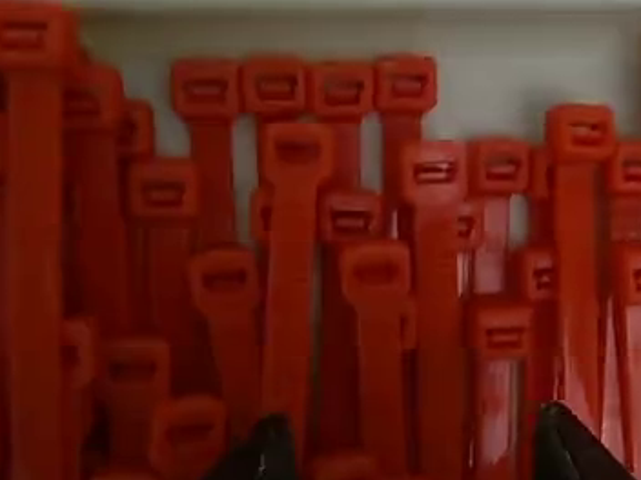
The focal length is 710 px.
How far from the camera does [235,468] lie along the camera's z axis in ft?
0.256

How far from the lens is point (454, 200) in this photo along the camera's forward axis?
100 mm

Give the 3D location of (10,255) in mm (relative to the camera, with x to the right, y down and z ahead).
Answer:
(-37, 2, 90)

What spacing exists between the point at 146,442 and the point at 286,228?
0.034m

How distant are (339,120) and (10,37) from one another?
4.2cm

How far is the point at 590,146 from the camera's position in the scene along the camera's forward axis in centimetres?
9.9

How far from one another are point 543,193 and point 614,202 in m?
0.011

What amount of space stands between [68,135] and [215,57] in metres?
0.022

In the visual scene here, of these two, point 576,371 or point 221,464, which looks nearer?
point 221,464

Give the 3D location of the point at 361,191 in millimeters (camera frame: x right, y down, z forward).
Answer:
(6, -7, 101)

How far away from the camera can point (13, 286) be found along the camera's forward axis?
0.091 metres

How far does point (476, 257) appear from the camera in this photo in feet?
0.340

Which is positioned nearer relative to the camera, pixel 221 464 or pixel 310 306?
pixel 221 464

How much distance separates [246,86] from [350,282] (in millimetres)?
31

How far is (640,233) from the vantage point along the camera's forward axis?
101 millimetres

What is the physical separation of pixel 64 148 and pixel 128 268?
0.057 feet

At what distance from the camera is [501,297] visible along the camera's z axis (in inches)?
4.09

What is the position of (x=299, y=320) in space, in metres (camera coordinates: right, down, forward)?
(-0.003, 0.011, 0.100)

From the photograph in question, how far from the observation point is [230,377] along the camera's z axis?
0.100m

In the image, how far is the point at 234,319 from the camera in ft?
0.326
